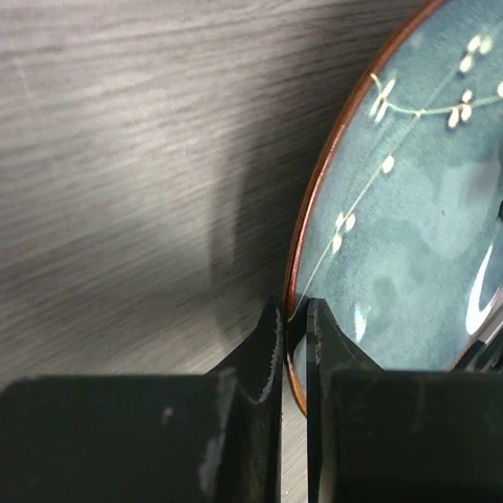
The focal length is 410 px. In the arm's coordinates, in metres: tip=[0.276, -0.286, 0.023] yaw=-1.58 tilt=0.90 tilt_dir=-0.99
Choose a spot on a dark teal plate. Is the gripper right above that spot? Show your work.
Dark teal plate: pixel (407, 250)
Where the gripper would land: (275, 291)
Offset right in the image ~ 0.075 m
Offset up in the image ~ -0.003 m
Image right, in the arm's axes = (cos(yaw), sin(yaw)) = (cos(-1.58), sin(-1.58)) = (-0.009, -1.000)
Image up, in the arm's axes = (-sin(yaw), cos(yaw)) = (1.000, -0.009)
Move = offset right * image right + offset up * image up = 0.075 * (-0.009, -1.000) + (-0.003) * (1.000, -0.009) = (-0.004, -0.075) m
New position = tip + move = (0.276, -0.286) + (-0.004, -0.075) = (0.272, -0.361) m
Distance to move = sqrt((-0.004)**2 + (-0.075)**2) = 0.075 m
Lined up (within 0.02 m)? 0.075 >= 0.02, so no
